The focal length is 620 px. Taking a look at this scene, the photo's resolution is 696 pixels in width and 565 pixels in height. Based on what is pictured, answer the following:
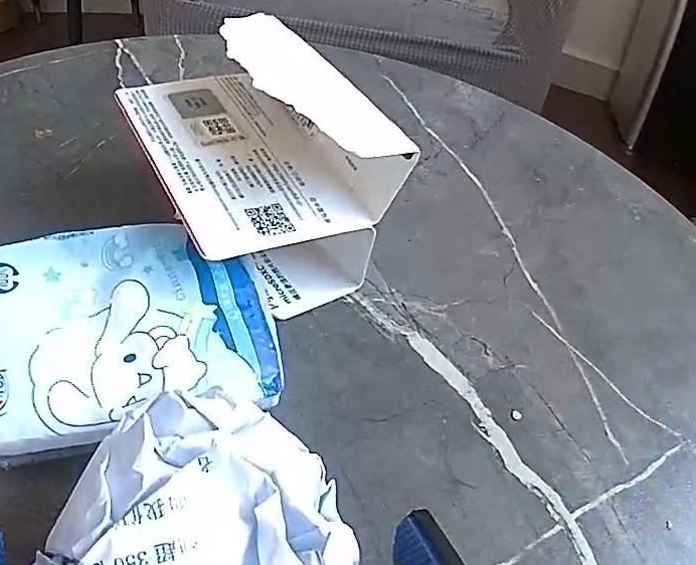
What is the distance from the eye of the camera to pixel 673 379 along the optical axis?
0.181 meters

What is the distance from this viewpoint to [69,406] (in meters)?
0.120

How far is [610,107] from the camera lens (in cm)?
149.9

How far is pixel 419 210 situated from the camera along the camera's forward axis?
21.5 cm

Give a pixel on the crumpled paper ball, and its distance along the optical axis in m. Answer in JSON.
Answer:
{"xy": [209, 542], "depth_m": 0.091}

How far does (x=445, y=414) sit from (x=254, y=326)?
2.16 inches

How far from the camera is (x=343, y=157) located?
0.174m

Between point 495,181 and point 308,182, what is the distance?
0.320 feet

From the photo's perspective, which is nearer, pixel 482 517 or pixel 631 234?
pixel 482 517

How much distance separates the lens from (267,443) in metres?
0.111

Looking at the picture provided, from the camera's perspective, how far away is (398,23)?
0.895m

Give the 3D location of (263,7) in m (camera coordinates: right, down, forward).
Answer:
(-0.110, -0.427, 0.887)

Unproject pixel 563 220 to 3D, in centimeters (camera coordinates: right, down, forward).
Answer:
(8.3, -2.5, 22.6)

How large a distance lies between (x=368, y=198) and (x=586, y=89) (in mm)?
1592

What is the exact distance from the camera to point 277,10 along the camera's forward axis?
0.888 m

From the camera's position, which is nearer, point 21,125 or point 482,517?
point 482,517

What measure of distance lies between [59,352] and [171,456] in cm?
4.3

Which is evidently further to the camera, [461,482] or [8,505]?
[461,482]
